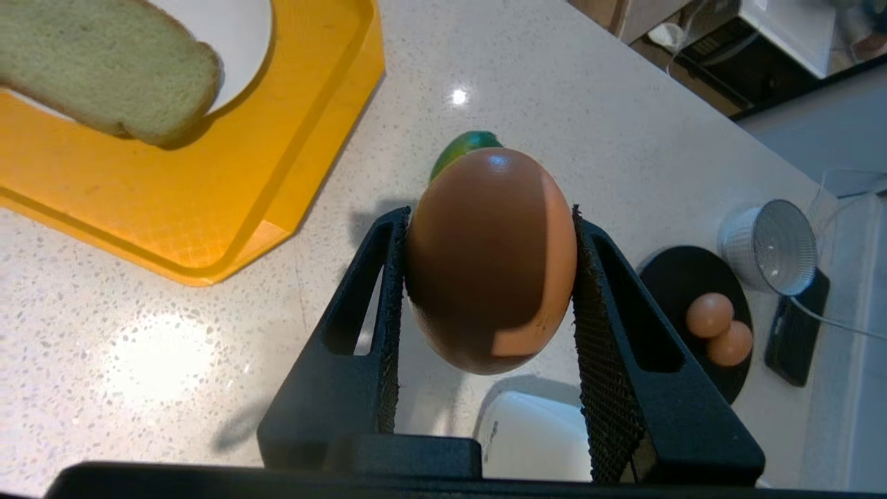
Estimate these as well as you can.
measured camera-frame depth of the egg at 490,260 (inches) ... 3.7
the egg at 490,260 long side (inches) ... 2.2
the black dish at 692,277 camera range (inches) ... 20.6
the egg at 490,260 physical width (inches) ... 1.5
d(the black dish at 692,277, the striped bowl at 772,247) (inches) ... 4.8
